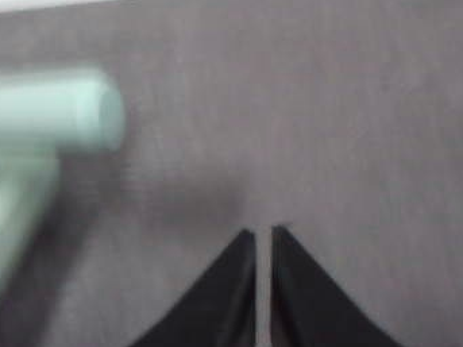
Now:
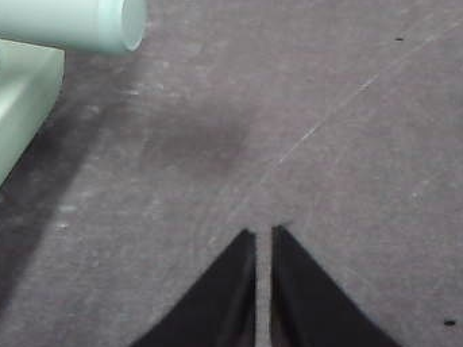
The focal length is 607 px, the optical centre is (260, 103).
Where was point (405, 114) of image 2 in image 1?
[397, 158]
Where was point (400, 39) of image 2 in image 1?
[385, 86]
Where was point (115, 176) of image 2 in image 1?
[119, 260]
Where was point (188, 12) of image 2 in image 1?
[179, 89]
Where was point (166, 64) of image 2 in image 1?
[161, 142]
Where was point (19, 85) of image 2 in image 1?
[18, 186]
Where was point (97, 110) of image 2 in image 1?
[98, 197]
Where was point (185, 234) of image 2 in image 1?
hidden
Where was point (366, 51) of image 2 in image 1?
[353, 102]
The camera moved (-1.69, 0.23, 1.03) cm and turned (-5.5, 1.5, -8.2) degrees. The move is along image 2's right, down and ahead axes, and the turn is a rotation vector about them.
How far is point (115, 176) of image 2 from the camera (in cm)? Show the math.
Same point in image 1: (119, 260)
Lens distortion: small
With the camera's turn undone = (119, 260) rotated by (5.5, -1.5, 8.2) degrees = (88, 178)
Disparity in x = 88 - 115 = -27 px
Pixels from centre = 88 - 260 = -172 px
Depth = (focal length * move right - pixels from centre * move ahead) / disparity = (607 * (-1.69) - (-172) * 1.03) / (-27) = (-1025.83 - (-177.16)) / (-27) = -848.67 / (-27) = 31.4 cm
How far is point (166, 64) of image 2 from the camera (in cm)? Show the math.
Same point in image 1: (161, 142)
Lens distortion: small
With the camera's turn undone = (161, 142) rotated by (5.5, -1.5, 8.2) degrees = (144, 68)
Disparity in x = 144 - 166 = -22 px
Pixels from centre = 144 - 260 = -116 px
Depth = (focal length * move right - pixels from centre * move ahead) / disparity = (607 * (-1.69) - (-116) * 1.03) / (-22) = (-1025.83 - (-119.48)) / (-22) = -906.35 / (-22) = 41.2 cm
